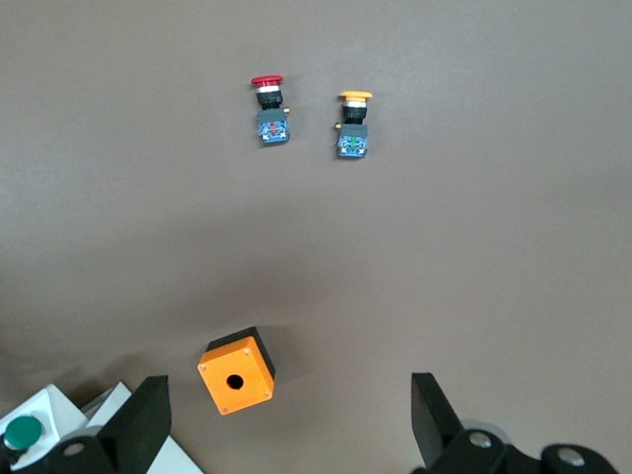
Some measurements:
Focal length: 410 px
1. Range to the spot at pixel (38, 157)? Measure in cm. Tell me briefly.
Somewhere near 51.9 centimeters.
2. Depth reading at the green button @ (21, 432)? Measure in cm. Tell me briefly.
About 45.3 centimeters.
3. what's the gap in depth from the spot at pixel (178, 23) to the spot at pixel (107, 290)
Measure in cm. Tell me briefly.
Approximately 7.4 centimeters.
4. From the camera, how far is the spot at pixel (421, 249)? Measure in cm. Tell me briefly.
Approximately 55.1 centimeters.
